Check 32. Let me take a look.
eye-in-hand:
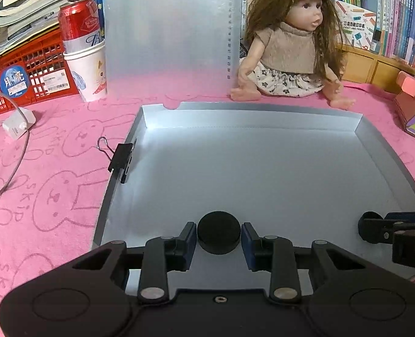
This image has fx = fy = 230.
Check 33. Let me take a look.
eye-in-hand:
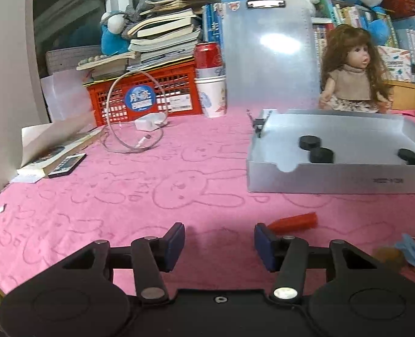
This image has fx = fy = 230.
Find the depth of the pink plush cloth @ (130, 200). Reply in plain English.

Somewhere near 0.246 m.

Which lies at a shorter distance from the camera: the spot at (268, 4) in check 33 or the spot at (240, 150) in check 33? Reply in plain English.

The spot at (240, 150) in check 33, by the look of it.

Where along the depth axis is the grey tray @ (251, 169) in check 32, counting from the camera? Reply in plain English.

0.225 m.

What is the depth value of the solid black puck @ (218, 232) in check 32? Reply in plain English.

Close to 0.165 m.

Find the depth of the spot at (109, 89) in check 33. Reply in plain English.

I'd estimate 0.638 m.

